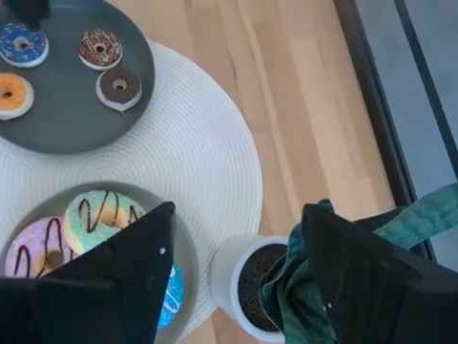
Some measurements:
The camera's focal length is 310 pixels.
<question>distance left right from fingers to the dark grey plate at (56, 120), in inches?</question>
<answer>Should be 7.0 in left.</answer>
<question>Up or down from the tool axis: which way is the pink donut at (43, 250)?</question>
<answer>In the gripper's frame, pointing straight at the pink donut at (43, 250) requires the gripper to move down.</answer>
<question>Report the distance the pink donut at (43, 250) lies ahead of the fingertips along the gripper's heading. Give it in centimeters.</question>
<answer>13.6 cm or so.</answer>
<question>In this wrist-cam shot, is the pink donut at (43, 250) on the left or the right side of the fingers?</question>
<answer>Looks like left.</answer>
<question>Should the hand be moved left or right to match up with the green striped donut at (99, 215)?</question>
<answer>Looks like left.</answer>
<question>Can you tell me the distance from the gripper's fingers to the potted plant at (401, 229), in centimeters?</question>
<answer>About 13.6 cm from the potted plant at (401, 229).</answer>
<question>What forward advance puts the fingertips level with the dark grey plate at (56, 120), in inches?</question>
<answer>That'd be 9.3 in.</answer>
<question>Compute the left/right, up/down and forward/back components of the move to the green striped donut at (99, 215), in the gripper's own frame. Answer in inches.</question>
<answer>Shift 4.4 in left, 3.2 in down and 6.0 in forward.</answer>
